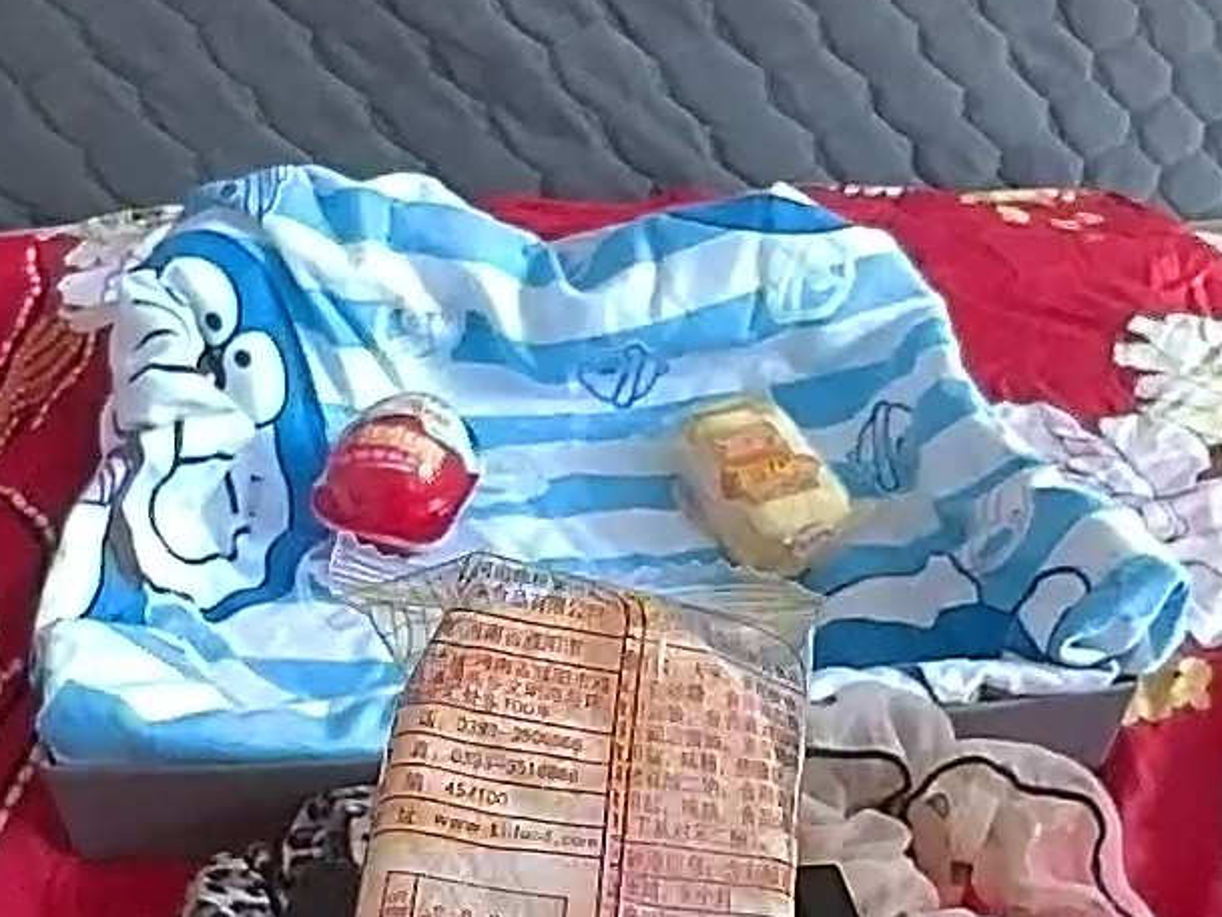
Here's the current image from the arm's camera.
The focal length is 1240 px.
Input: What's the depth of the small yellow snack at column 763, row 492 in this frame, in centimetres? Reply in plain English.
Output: The depth of the small yellow snack at column 763, row 492 is 40.0 centimetres.
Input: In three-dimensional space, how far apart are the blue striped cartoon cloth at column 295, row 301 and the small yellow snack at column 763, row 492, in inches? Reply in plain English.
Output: The blue striped cartoon cloth at column 295, row 301 and the small yellow snack at column 763, row 492 sit about 7.2 inches from each other.
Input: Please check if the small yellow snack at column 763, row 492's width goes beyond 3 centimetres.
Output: yes
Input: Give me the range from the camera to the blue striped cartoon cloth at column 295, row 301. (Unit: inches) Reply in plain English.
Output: In camera coordinates, the blue striped cartoon cloth at column 295, row 301 has a depth of 17.2 inches.
